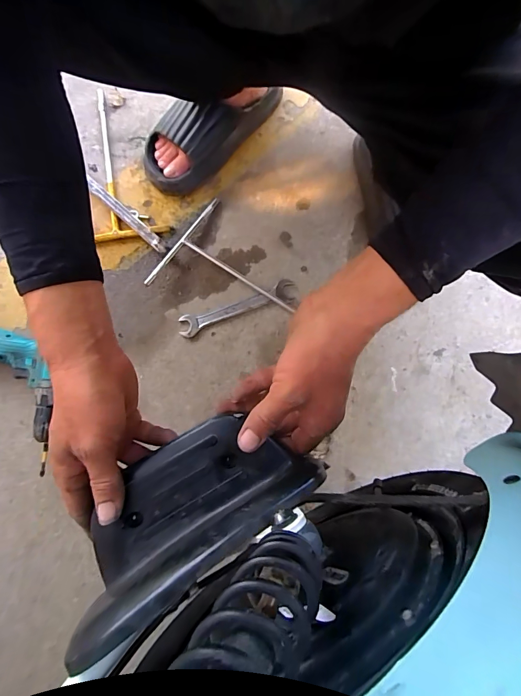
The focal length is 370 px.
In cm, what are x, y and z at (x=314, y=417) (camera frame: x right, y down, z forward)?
(4.2, 5.4, 28.9)

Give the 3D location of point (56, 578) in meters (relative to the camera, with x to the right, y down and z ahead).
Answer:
(-0.281, 0.317, 0.514)

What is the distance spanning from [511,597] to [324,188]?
61.3 cm

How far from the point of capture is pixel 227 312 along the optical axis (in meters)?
0.592

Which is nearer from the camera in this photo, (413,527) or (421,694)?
(421,694)

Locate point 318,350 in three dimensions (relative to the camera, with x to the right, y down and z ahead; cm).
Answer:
(4.1, 0.2, 26.1)

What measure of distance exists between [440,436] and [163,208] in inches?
22.67

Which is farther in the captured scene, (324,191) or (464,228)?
(324,191)

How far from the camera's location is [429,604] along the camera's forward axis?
226 mm

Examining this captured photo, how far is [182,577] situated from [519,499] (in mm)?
211

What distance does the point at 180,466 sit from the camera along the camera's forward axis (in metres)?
0.300

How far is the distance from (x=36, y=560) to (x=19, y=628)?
8.2 centimetres

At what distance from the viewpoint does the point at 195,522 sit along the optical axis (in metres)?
0.291

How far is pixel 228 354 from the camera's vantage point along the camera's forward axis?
0.586m

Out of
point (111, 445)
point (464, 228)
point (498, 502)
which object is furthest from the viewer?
point (111, 445)

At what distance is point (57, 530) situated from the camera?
1.740ft

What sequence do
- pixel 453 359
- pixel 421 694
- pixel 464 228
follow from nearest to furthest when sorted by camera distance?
pixel 421 694, pixel 464 228, pixel 453 359

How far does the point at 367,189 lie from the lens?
0.605 m

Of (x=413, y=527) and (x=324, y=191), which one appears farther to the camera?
(x=324, y=191)

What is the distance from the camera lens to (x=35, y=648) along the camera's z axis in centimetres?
49.3

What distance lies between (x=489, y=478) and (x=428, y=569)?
0.249 ft

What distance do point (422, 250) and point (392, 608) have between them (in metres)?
0.227

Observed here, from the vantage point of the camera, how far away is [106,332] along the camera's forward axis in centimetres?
30.4
